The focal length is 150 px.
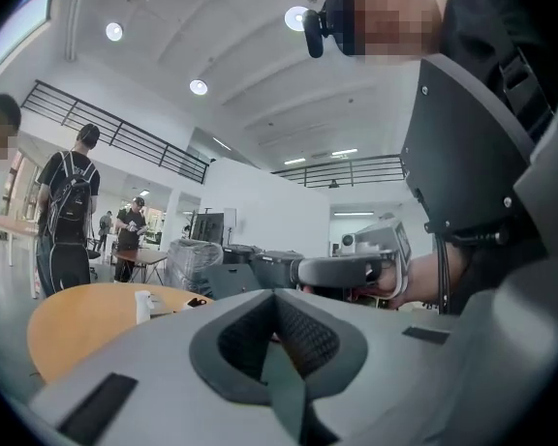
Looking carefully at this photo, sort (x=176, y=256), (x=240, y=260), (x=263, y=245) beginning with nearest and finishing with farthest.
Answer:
(x=176, y=256)
(x=240, y=260)
(x=263, y=245)

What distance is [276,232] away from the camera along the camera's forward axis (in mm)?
3717

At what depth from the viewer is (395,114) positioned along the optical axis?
4483 mm

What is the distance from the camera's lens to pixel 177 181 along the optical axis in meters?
4.925

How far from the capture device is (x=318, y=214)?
3.303 metres

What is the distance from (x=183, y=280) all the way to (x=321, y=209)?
2.992 m

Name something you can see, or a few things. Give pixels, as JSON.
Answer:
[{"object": "table", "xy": [70, 326]}, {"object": "bottle", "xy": [142, 305]}]

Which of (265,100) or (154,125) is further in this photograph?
(265,100)

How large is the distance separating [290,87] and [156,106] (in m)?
5.537

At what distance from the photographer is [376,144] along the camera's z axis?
6.659m

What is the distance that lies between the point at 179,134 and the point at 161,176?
2.130 meters

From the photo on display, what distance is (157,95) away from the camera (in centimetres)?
347.6

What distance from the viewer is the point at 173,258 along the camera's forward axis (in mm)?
1975

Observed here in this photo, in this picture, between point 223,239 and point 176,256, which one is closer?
point 176,256

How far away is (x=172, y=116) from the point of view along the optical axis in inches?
171.52

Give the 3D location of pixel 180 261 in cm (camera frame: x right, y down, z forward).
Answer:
(-144.4, 59.6, 188.2)

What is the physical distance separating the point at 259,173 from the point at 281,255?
297.6cm

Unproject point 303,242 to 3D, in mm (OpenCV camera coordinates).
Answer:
(568, 449, 3327)
